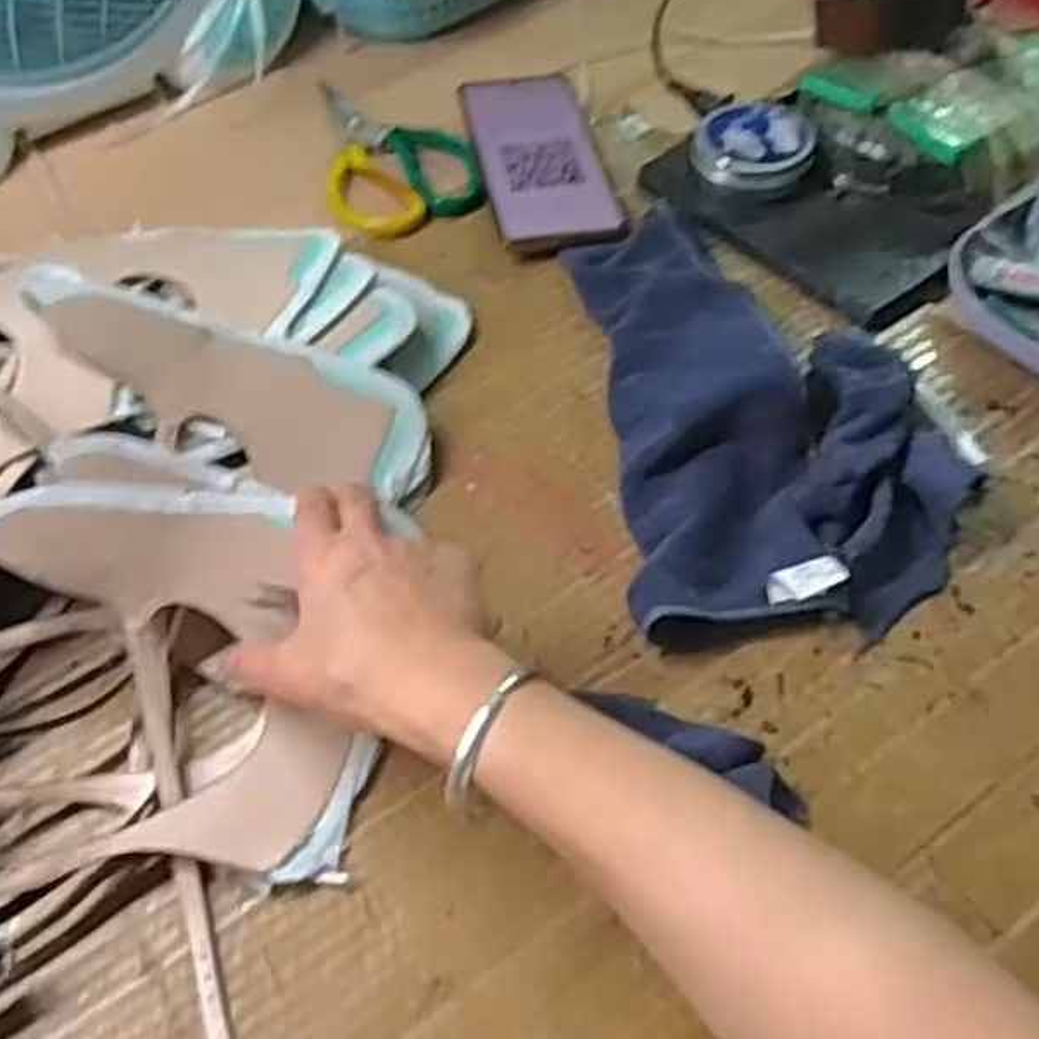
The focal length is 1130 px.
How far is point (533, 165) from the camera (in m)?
0.715
